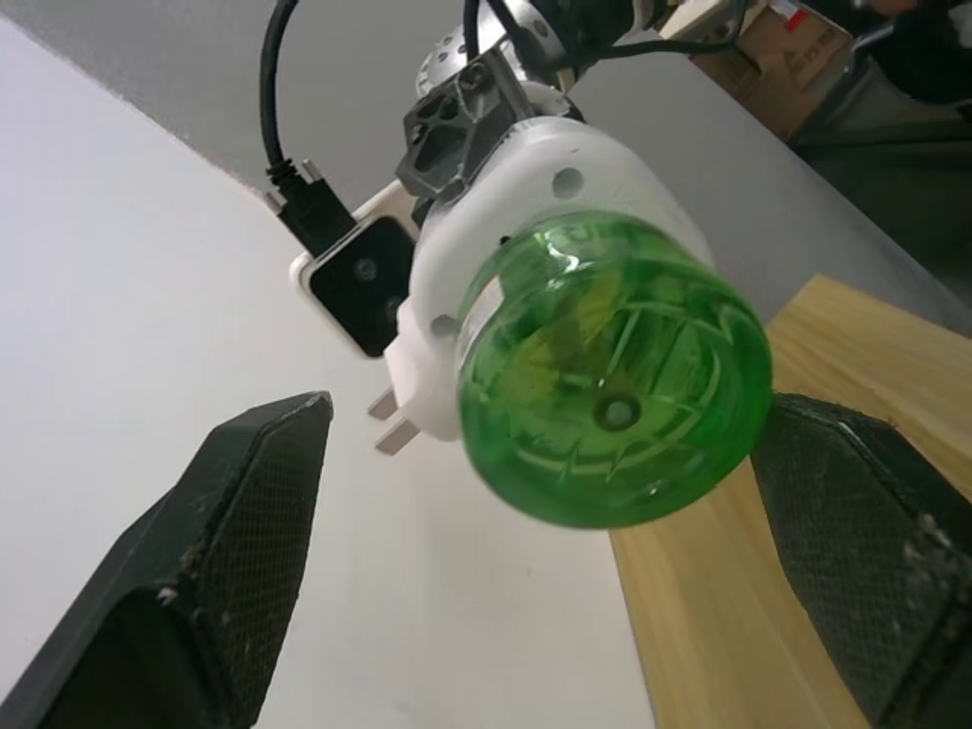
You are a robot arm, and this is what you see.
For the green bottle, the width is 44 mm.
